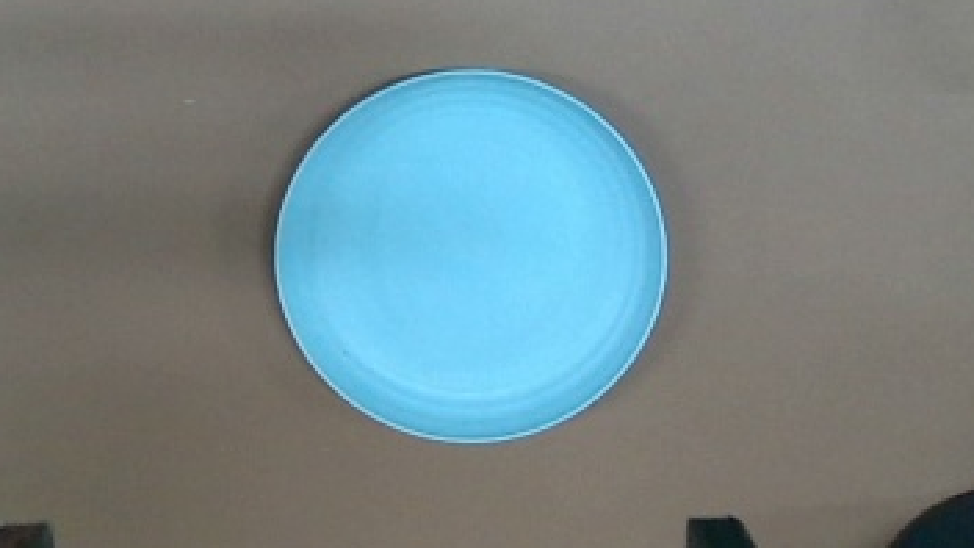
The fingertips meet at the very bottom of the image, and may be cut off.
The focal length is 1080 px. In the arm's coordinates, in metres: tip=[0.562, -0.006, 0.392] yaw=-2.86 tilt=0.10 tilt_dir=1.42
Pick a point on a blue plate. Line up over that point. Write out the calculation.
Blue plate: pixel (474, 239)
Where the gripper would land: (450, 104)
Offset right in the image ≈ 0.012 m
Offset up in the image ≈ -0.073 m
Image right, in the arm's axes = (cos(yaw), sin(yaw)) = (cos(-2.86), sin(-2.86)) = (-0.961, -0.278)
Image up, in the arm's axes = (-sin(yaw), cos(yaw)) = (0.278, -0.961)
Move = offset right × image right + offset up × image up = 0.012 × (-0.961, -0.278) + (-0.073) × (0.278, -0.961) = (-0.032, 0.067) m
Target = tip + move = (0.562, -0.006) + (-0.032, 0.067) = (0.530, 0.061) m
Length of the move = √((-0.032)² + 0.067²) = 0.074 m
Lined up before moving (within 0.02 m)? 0.074 ≥ 0.02, so no
